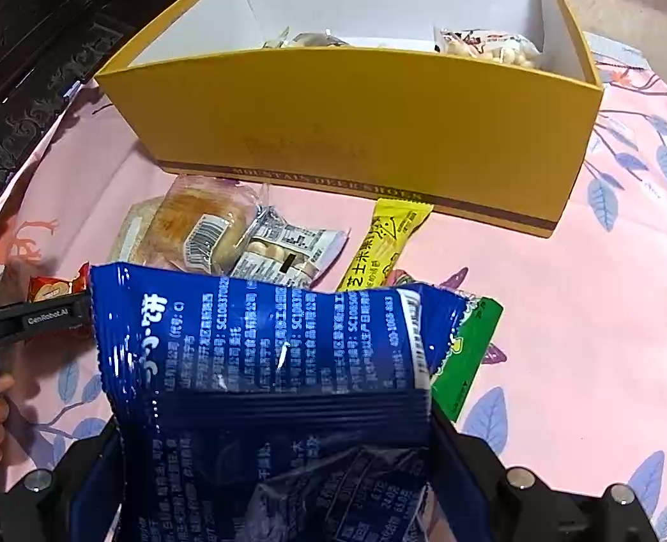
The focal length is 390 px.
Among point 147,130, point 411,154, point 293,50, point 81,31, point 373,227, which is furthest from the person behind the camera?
point 81,31

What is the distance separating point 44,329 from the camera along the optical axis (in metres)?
0.192

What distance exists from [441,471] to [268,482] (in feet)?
0.153

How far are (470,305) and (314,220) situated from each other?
0.123 metres

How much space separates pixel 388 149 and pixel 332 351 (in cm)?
15.6

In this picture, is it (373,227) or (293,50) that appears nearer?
(293,50)

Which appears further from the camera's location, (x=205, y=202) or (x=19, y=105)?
(x=19, y=105)

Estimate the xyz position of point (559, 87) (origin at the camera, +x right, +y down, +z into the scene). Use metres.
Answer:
(0.102, -0.081, 0.139)

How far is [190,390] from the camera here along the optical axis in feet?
0.287

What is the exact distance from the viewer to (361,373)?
98mm

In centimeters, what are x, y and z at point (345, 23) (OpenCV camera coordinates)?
(2.1, -27.1, 37.1)

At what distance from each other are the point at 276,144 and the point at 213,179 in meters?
0.085

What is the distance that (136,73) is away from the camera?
0.714 ft

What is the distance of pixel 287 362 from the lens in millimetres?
96

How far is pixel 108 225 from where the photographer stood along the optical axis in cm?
31.8

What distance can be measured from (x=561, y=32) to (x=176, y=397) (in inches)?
11.64

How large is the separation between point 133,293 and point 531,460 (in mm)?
203

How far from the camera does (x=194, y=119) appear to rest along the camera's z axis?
251 millimetres

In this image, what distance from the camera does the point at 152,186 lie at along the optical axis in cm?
33.0

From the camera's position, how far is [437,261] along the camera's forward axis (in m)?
0.242

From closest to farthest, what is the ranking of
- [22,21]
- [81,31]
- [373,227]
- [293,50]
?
[293,50], [373,227], [22,21], [81,31]

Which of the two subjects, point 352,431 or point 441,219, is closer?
point 352,431

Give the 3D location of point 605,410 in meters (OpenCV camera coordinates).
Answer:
(0.160, 0.075, 0.175)
